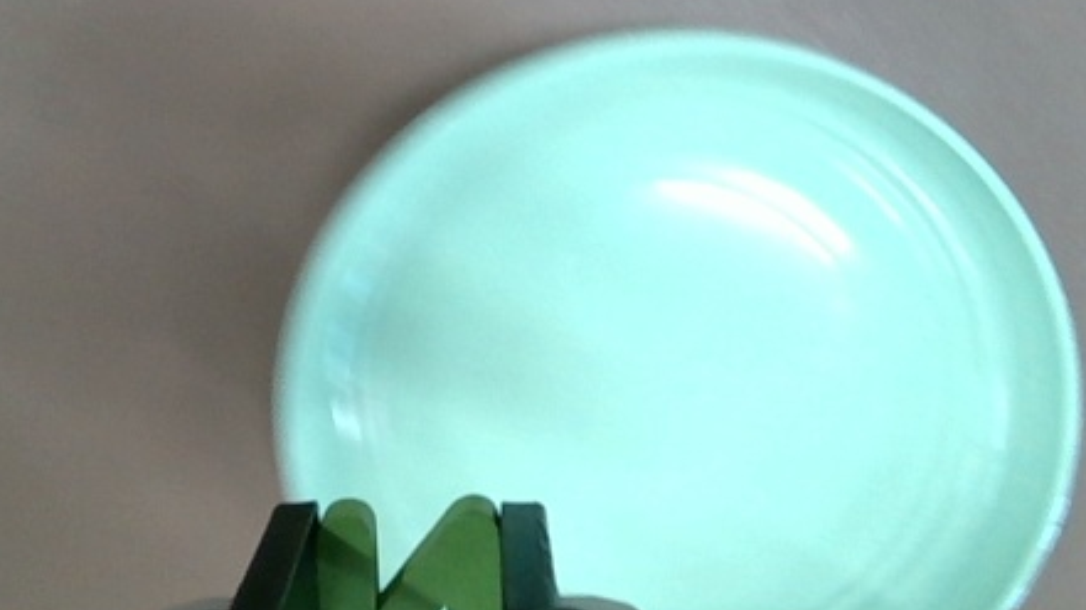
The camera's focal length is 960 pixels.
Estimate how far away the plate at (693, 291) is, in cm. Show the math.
Actual size: about 19.1 cm
Opposite edges: (329, 226), (1076, 455)
Size in the image = sqrt((1076 - 329)^2 + (455 - 226)^2) = 781 px
Depth = focal length * actual size / size in the image = 960 * 19.1 / 781 = 23.5 cm
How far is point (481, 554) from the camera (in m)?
0.146
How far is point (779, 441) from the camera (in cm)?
25.6
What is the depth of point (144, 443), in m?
0.268
